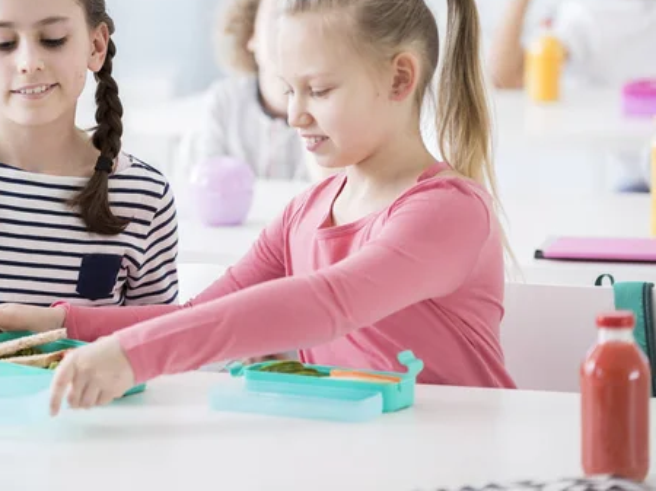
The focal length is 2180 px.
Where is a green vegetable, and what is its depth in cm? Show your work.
Location: (292, 369)
Edge pixels: (260, 367), (327, 373)
Size in pixels = √((327 − 260)² + (373 − 367)²) = 67 px
Actual size ≈ 7.1 cm
Depth = focal length × actual size ÷ size in pixels = 2180 × 7.1 ÷ 67 = 231.0 cm
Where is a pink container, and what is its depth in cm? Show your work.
Location: (222, 191)
Edge pixels: (217, 225), (226, 158)
Size in pixels = √((226 − 217)² + (225 − 158)²) = 68 px
Actual size ≈ 10.6 cm
Depth = focal length × actual size ÷ size in pixels = 2180 × 10.6 ÷ 68 = 339.8 cm
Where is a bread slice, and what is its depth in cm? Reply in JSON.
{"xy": [19, 344], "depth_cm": 233.3}
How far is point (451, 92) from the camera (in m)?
2.566
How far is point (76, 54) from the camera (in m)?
2.610
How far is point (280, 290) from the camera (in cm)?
221.2
